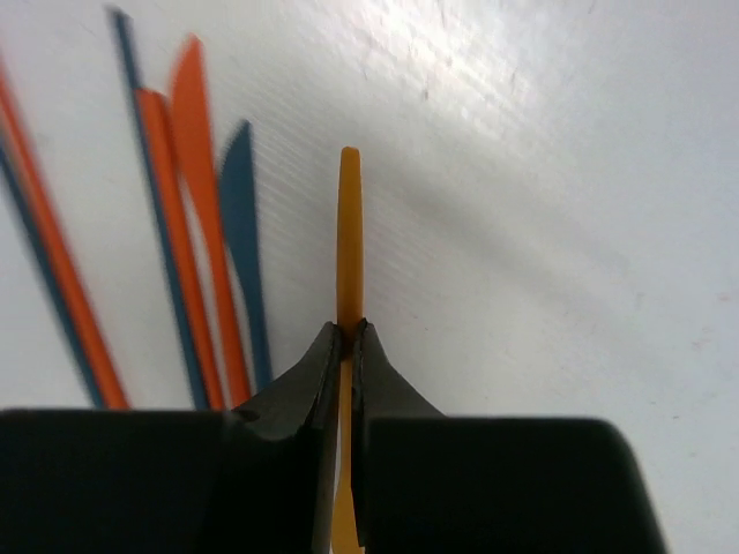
Depth check: which is nearer the camera, the point at (152, 323) or the thin orange plastic utensil at (349, 221)? Answer in a sentence.
=> Between the thin orange plastic utensil at (349, 221) and the point at (152, 323), the nearer to the camera turns out to be the thin orange plastic utensil at (349, 221).
Straight-line distance, the thin orange plastic utensil at (349, 221) to the white table at (554, 231)? Answer in a sentence.
=> The actual distance between the thin orange plastic utensil at (349, 221) and the white table at (554, 231) is close to 0.08 m.
distance from camera to the point at (402, 413)? Tell me briefly.
=> The point at (402, 413) is at a depth of 0.08 m.
Estimate depth: the white table at (554, 231). Answer in a sentence.
=> The distance between the lens and the white table at (554, 231) is 0.17 m.
What's the depth of the point at (520, 34) in this frame? Answer in a sentence.
=> From where the picture was taken, the point at (520, 34) is about 0.15 m away.
I want to know how far the point at (335, 330) is from the camera. Tell me briefly.
=> The depth of the point at (335, 330) is 0.14 m.
The point at (402, 413) from the point at (520, 34), distance? Answer in a sentence.
=> The point at (402, 413) and the point at (520, 34) are 0.14 m apart.
